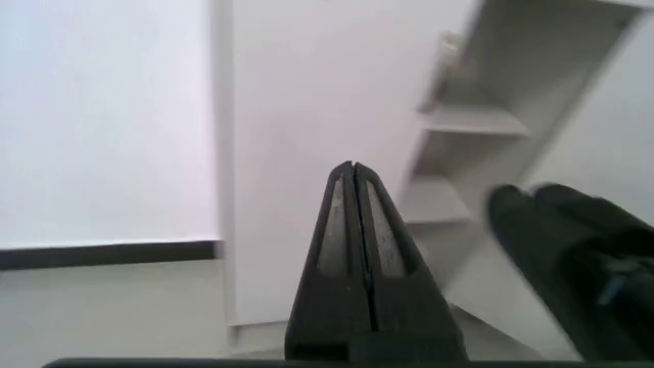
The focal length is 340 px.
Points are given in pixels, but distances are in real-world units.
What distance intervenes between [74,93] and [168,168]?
203 mm

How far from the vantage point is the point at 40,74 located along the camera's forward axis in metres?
0.537

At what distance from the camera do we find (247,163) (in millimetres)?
412

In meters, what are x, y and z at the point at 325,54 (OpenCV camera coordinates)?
(0.001, -0.150, 0.372)

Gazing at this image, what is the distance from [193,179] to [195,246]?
0.603 ft

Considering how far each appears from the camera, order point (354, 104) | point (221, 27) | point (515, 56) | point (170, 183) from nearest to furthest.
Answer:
point (221, 27)
point (354, 104)
point (515, 56)
point (170, 183)

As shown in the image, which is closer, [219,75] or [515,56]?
[219,75]

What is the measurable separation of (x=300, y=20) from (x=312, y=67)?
0.051 m

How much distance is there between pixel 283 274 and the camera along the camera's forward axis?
0.561m

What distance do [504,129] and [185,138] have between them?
0.592 metres

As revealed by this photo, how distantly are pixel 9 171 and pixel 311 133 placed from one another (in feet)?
1.905

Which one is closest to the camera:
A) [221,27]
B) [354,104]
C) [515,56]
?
[221,27]

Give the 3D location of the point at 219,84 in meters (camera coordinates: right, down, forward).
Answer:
(-0.110, -0.108, 0.346)

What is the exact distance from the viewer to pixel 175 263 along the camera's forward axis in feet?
2.676

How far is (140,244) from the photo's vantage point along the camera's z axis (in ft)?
2.535

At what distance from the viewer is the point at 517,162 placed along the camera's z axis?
57.3 cm

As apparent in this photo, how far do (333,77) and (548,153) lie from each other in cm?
40.0

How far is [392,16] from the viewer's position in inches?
14.83

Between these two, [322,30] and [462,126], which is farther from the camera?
[462,126]

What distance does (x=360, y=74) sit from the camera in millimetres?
401

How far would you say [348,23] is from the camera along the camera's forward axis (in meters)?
0.362

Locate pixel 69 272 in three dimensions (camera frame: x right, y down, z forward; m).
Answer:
(-0.609, 0.203, 0.783)

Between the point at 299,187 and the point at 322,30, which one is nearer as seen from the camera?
the point at 322,30
